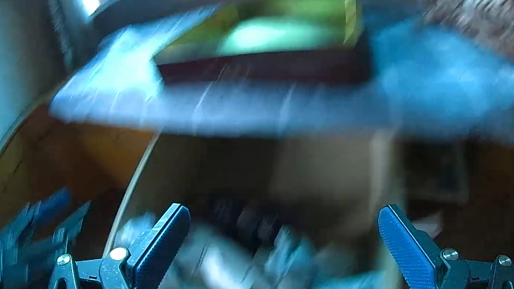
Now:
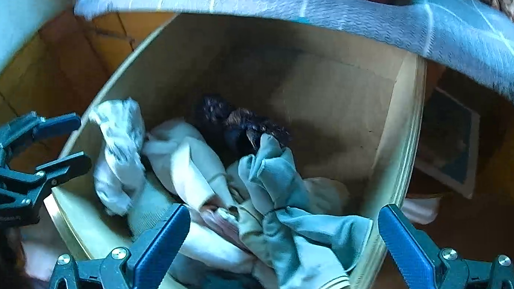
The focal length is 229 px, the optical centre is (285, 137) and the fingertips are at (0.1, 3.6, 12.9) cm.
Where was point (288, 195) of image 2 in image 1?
[315, 272]
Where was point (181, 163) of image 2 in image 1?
[216, 263]
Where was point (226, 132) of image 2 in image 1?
[242, 226]
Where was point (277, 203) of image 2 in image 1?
[308, 280]
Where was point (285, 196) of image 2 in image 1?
[313, 274]
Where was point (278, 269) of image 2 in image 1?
out of view
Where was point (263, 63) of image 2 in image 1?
[252, 149]
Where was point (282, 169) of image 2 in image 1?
[304, 255]
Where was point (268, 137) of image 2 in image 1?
[285, 231]
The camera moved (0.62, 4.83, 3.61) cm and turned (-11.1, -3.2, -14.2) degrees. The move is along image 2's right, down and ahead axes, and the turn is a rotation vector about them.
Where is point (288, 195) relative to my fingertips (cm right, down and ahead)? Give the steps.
Same point in image 1: (315, 272)
Lens distortion: too large to triangulate
Depth by eye ≈ 14.3 cm
Right of the camera = (x - centre x) · depth / focal length = (288 - 285) · 14.3 / 229 = 0.2 cm
Down from the camera = (y - centre y) · depth / focal length = (195 - 137) · 14.3 / 229 = 3.6 cm
Offset = (right, down, depth) - fingertips = (0.2, 3.6, 14.3) - (0.1, 3.6, 12.9) = (0.1, 0.0, 1.4) cm
Between the fingers? maybe
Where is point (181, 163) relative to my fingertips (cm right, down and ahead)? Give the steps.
Same point in image 1: (216, 263)
Lens distortion: too large to triangulate
Depth by eye ≈ 17.9 cm
Right of the camera ≈ -8.8 cm
Down from the camera ≈ 2.2 cm
Offset = (right, down, depth) - fingertips = (-8.8, 2.2, 17.9) - (0.1, 3.6, 12.9) = (-8.9, -1.4, 5.0) cm
Between the fingers? no
